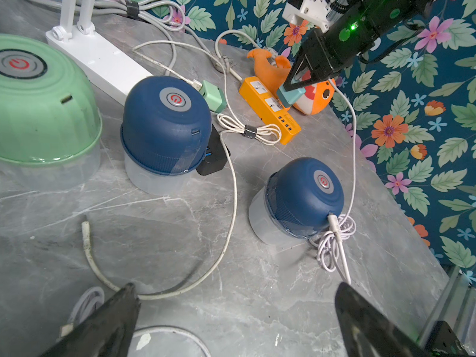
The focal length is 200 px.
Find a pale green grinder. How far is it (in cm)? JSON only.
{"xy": [26, 101], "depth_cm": 13.4}
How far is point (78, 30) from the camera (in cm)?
29.6
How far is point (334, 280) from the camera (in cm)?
31.5
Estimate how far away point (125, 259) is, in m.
0.208
